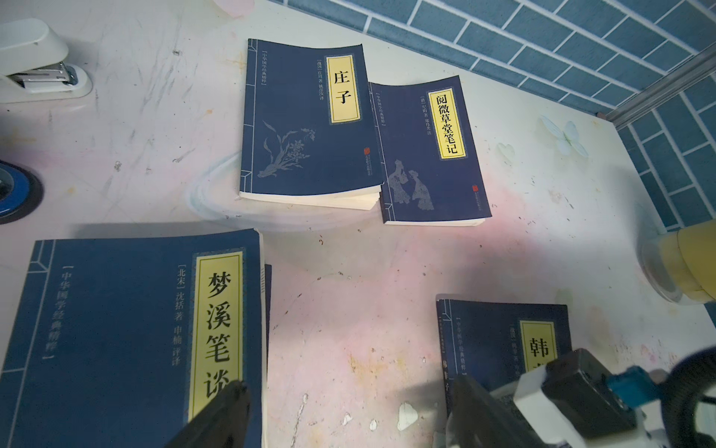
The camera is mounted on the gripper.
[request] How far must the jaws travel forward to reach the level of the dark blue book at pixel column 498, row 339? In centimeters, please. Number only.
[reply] 12.3
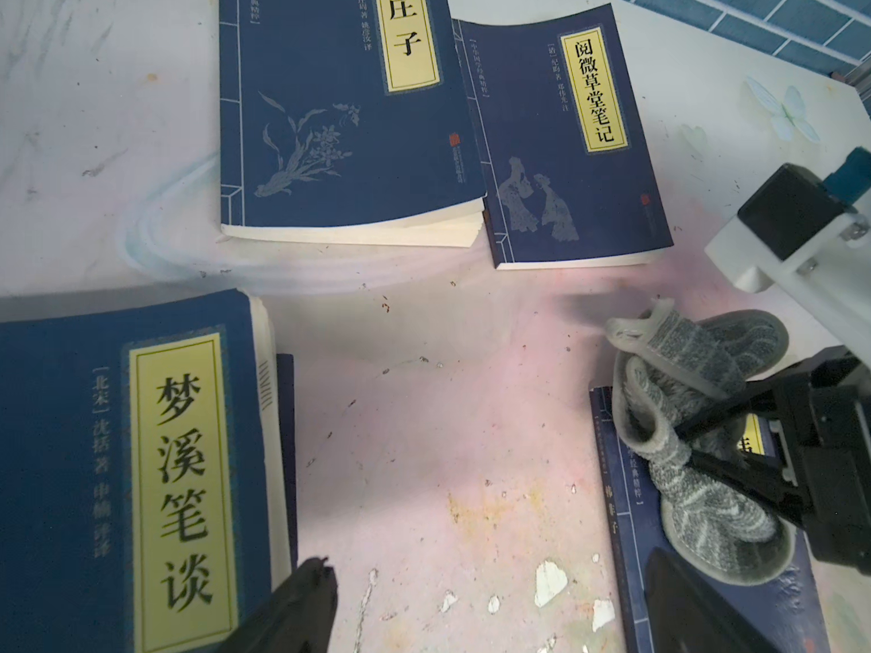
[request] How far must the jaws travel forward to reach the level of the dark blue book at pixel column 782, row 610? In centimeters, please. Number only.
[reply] 7.8
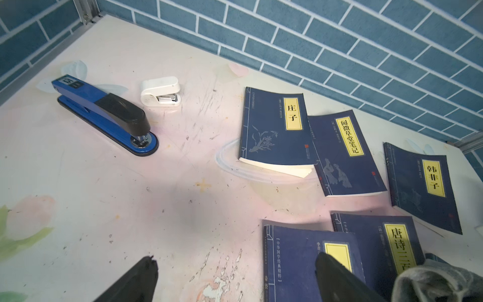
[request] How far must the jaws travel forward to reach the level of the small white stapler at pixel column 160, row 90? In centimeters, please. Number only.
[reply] 23.3
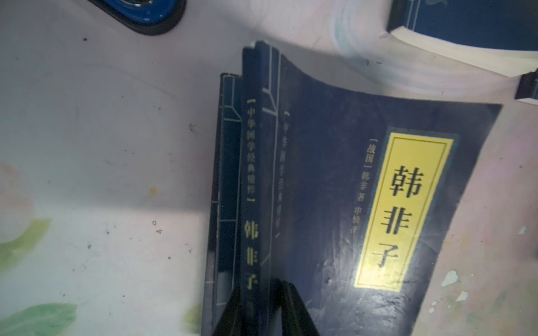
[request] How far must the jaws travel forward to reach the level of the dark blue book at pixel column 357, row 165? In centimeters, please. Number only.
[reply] 3.2
